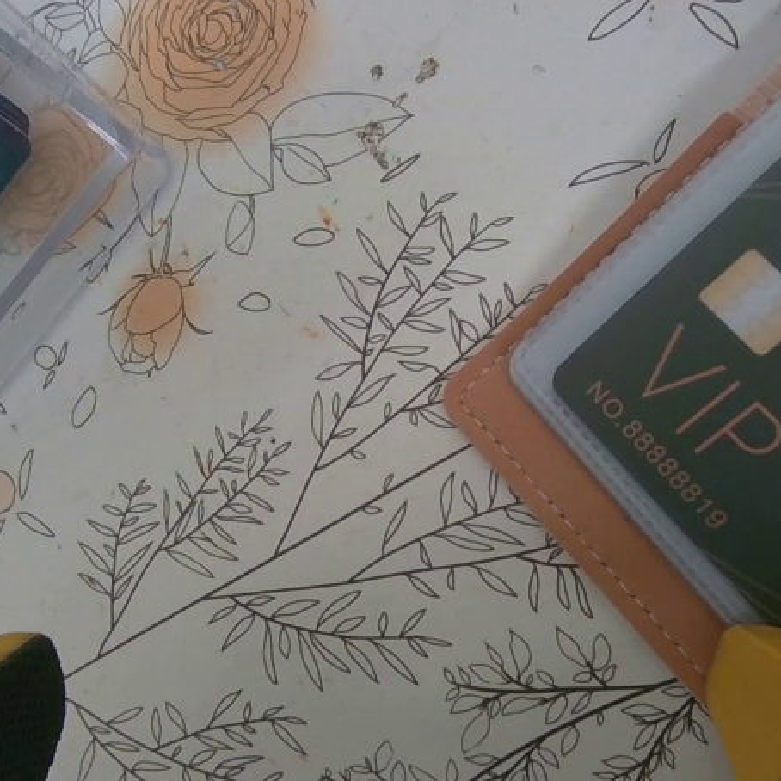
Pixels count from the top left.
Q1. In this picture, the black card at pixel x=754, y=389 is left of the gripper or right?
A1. right

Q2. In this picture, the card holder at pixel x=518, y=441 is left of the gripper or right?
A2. right

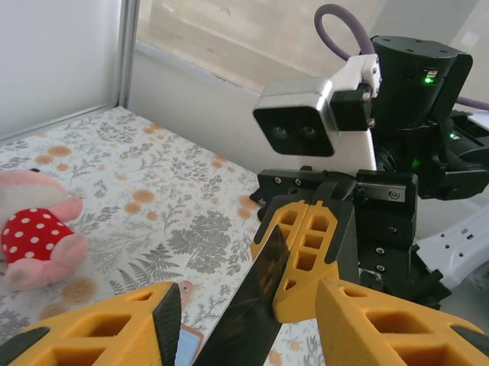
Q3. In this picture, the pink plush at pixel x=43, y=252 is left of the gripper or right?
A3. left

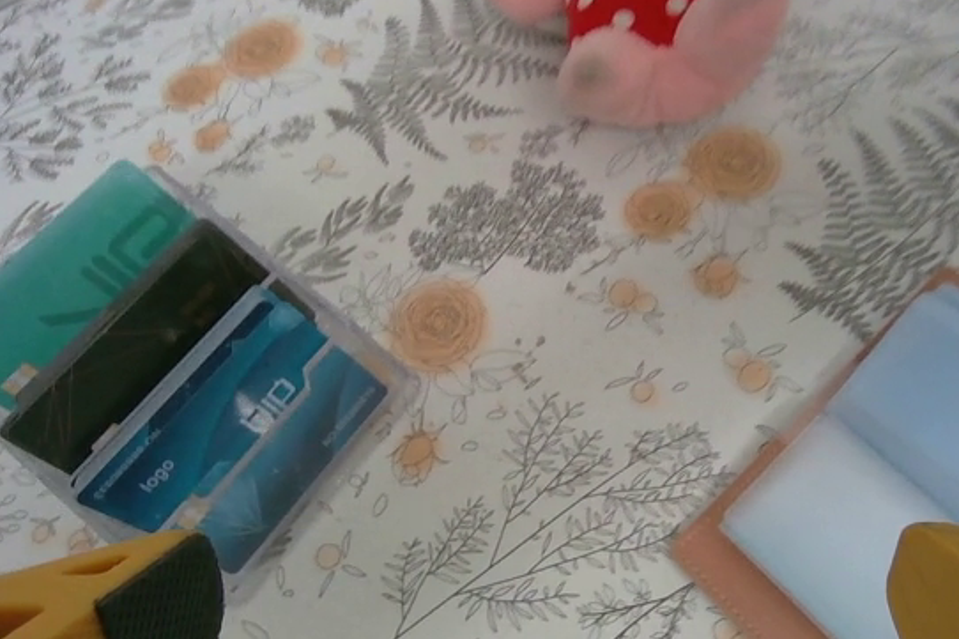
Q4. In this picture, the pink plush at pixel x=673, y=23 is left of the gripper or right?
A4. right

